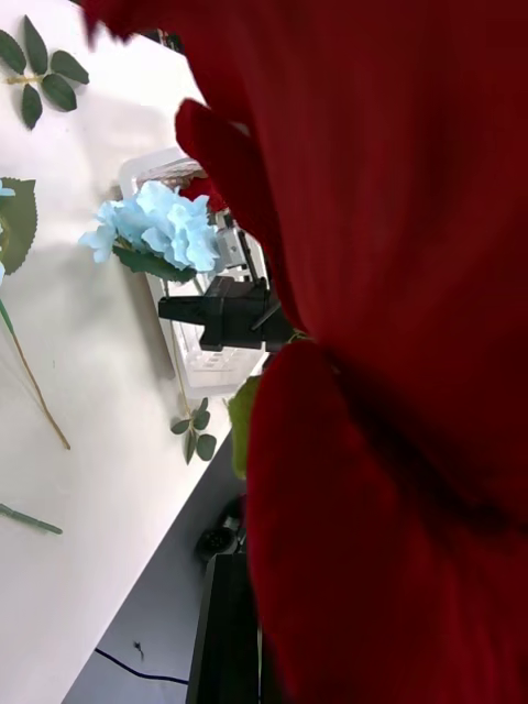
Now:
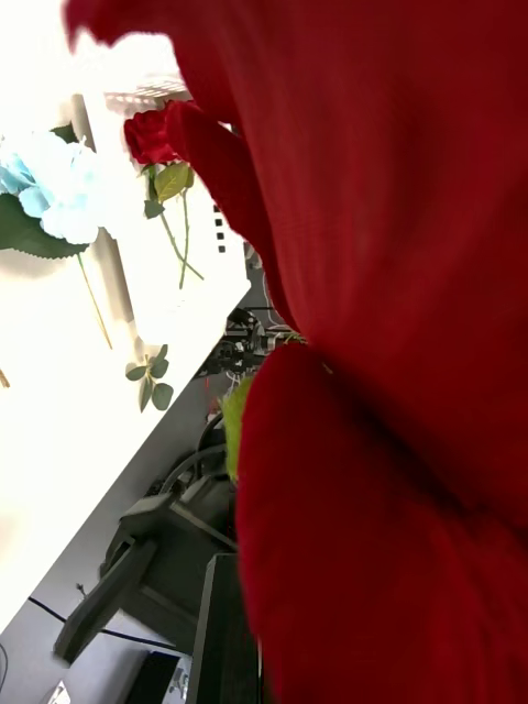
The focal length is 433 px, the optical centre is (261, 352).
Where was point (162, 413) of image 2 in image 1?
[206, 463]
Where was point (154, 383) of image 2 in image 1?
[198, 435]
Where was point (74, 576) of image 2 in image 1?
[132, 633]
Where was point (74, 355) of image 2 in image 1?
[123, 415]
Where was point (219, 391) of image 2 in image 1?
hidden
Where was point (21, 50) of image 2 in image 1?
[69, 158]
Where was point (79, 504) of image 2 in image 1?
[135, 557]
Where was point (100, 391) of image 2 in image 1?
[148, 446]
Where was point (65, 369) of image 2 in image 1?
[116, 428]
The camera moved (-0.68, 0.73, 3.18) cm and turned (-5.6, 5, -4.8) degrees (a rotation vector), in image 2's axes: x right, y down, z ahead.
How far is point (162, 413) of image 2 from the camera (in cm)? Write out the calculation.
In image 1: (206, 463)
Lens distortion: small
With the camera's turn undone = (206, 463) rotated by (5.6, -5, 4.8) degrees = (161, 414)
Parallax in x = 161 − 162 = -1 px, too small to triangulate
Estimated depth ≈ 76.5 cm
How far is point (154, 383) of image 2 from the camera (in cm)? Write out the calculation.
In image 1: (198, 435)
Lens distortion: small
With the camera's turn undone = (198, 435) rotated by (5.6, -5, 4.8) degrees = (155, 386)
Parallax in y = 386 − 383 = 3 px, too small to triangulate
Estimated depth ≈ 73.2 cm
